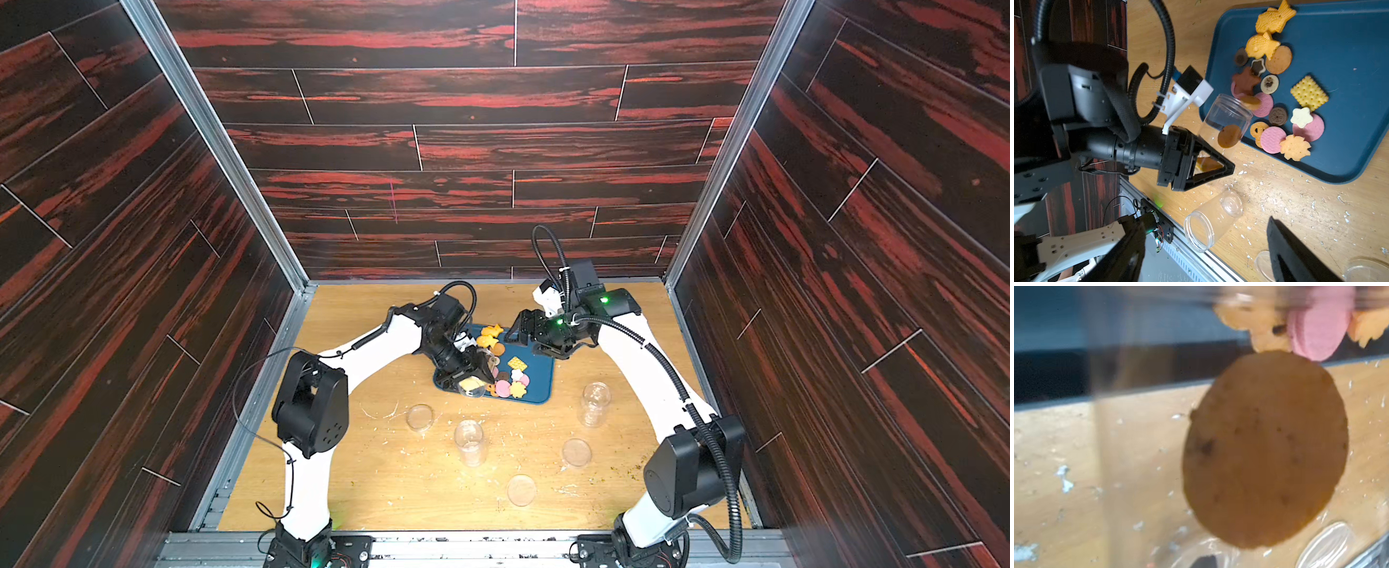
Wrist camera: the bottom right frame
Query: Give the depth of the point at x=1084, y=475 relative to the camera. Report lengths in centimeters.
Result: 15.9 cm from the camera.
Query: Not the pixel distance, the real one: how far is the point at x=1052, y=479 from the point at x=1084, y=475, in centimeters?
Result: Around 1.0 cm.
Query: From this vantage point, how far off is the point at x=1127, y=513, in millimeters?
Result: 176 mm.
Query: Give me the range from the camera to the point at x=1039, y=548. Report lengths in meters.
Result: Somewhere near 0.175 m.
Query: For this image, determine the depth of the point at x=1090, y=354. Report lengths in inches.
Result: Maybe 4.9 in.
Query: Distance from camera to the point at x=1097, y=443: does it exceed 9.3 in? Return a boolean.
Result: False
